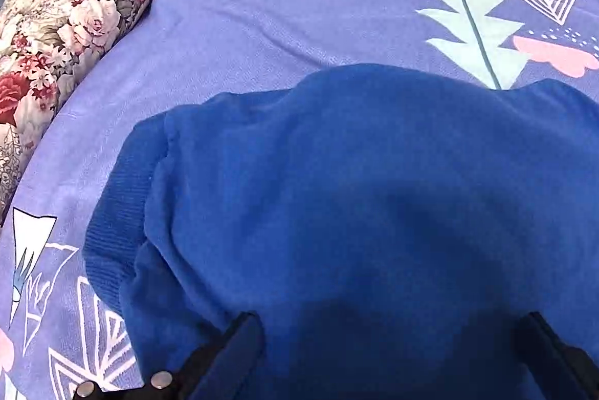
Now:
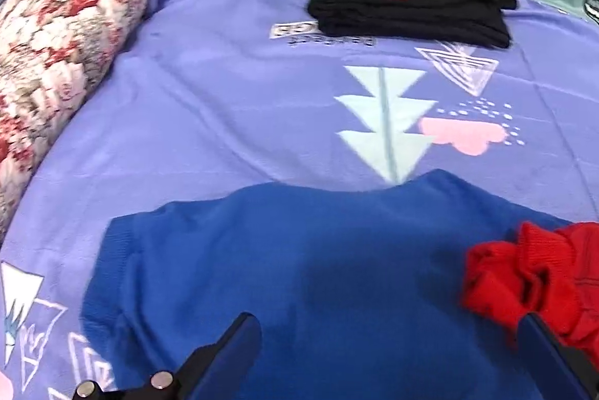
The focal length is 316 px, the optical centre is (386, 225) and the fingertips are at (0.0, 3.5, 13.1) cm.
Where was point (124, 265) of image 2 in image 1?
[150, 175]
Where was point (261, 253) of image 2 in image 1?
[353, 146]
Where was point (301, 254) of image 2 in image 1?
[409, 149]
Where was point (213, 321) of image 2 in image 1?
[281, 243]
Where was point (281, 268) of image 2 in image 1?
[379, 172]
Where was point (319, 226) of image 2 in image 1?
[429, 118]
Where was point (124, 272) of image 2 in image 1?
[150, 186]
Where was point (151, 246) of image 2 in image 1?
[192, 146]
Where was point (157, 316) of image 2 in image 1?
[197, 242]
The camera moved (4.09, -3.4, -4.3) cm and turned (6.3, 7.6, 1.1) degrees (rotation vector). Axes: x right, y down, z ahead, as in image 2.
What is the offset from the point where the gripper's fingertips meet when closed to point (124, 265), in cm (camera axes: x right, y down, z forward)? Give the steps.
In image 1: (150, 175)
Lens distortion: too large to triangulate
Estimated depth ≈ 13.5 cm
Right of the camera ≈ -15.3 cm
Down from the camera ≈ 2.3 cm
Offset = (right, down, depth) - fingertips = (-15.3, 2.3, 13.5) - (0.0, 3.5, 13.1) = (-15.3, -1.2, 0.4) cm
Between the fingers? no
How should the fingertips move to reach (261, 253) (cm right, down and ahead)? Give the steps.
In image 1: (353, 146)
Lens distortion: small
Corrected for the turn = (353, 146) rotated by (-6.3, -7.6, -1.1) degrees = (310, 182)
Disparity in y = 182 - 253 = -71 px
Pixels from centre = 182 - 225 = -43 px
Depth = (focal length * move down - pixels from centre * move ahead) / disparity = (316 * (-3.4) - (-43) * (-4.3)) / (-71) = (-1074.4 - 184.9) / (-71) = -1259.3 / (-71) = 17.7 cm
Right of the camera ≈ -7.5 cm
Down from the camera ≈ 1.7 cm
Offset = (right, down, depth) - fingertips = (-7.5, 1.7, 17.7) - (0.0, 3.5, 13.1) = (-7.5, -1.8, 4.6) cm
Between the fingers? no
